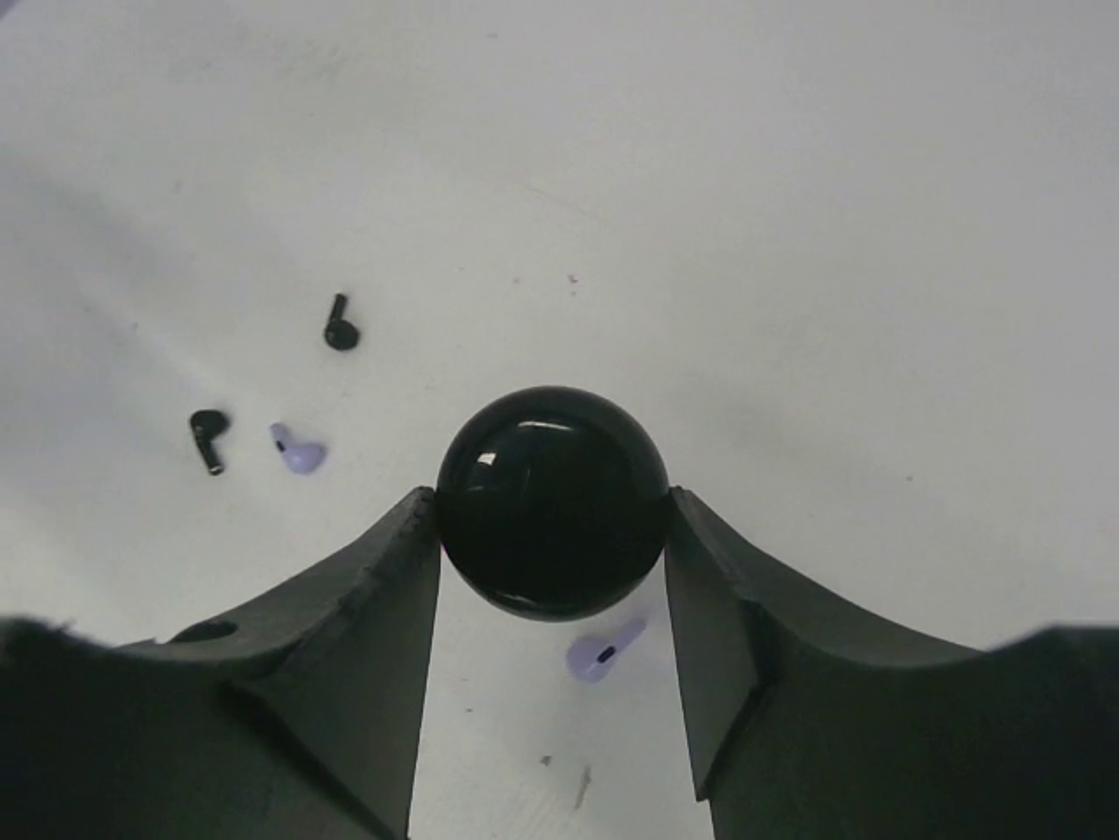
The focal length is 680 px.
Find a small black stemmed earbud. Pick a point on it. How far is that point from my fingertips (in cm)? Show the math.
Where the fingertips would meet: pixel (555, 505), depth ≈ 14.9 cm
Small black stemmed earbud: pixel (207, 424), depth ≈ 32.4 cm
Ahead = object depth - fingertip depth = 32.4 - 14.9 = 17.5 cm
Right of the fingertips ≈ -16.9 cm
Down from the fingertips ≈ -1.8 cm
Distance = √(ahead² + right² + down²) = √(17.5² + (-16.9)² + (-1.8)²) = 24.4 cm
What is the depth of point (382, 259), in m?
0.349
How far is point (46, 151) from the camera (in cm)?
42.0
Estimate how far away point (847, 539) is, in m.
0.266
